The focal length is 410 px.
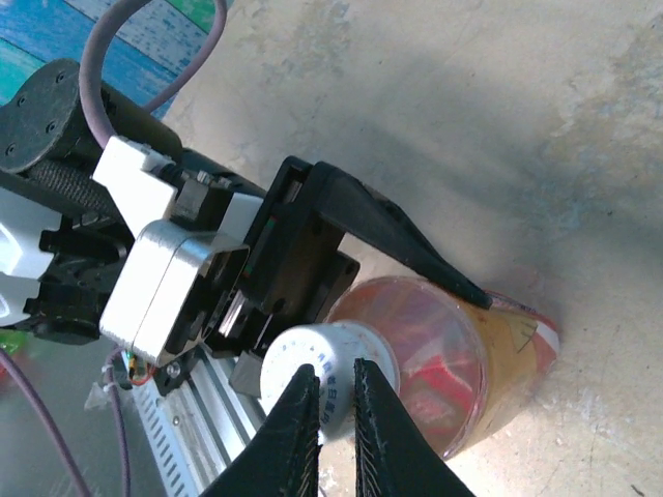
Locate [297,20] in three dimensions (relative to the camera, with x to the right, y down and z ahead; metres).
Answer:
(-0.039, -0.261, 0.465)

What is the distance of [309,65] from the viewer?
43.1 cm

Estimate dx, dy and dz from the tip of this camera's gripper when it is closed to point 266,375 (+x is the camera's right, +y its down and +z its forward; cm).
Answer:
(-1.9, 0.1, 1.1)

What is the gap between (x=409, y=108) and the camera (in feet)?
1.116

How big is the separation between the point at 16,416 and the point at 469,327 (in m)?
0.777

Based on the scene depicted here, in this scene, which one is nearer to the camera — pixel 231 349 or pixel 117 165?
pixel 117 165

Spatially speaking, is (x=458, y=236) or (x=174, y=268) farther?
(x=458, y=236)

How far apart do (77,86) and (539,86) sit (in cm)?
27.8

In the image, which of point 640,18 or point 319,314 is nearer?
point 319,314

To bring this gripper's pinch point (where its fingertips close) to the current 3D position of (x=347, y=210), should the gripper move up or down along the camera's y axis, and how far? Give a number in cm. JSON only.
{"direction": "up", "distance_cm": 4.7}

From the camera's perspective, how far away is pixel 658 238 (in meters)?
0.220

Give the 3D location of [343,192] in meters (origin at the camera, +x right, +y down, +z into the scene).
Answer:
(0.005, -0.023, 0.169)

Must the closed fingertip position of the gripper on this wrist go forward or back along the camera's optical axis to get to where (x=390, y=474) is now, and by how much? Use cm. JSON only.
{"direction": "back", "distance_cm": 4.3}

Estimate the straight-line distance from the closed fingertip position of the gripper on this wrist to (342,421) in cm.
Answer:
0.9

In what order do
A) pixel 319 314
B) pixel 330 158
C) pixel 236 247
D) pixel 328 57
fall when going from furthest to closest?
pixel 328 57
pixel 330 158
pixel 319 314
pixel 236 247

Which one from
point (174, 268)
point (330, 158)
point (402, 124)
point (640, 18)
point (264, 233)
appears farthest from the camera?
point (330, 158)

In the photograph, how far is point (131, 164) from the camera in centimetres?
13.1

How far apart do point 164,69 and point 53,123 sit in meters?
0.524

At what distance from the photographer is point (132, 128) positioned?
185 millimetres

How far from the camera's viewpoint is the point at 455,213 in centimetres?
29.3

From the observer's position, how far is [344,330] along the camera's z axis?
0.106 meters

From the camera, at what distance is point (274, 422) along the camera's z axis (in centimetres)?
6.6

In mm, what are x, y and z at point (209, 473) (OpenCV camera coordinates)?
(-111, 207, 366)

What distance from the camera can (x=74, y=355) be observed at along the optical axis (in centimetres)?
57.0

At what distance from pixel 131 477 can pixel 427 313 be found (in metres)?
0.445

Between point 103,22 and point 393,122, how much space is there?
23.8cm

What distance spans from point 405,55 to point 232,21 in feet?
1.027
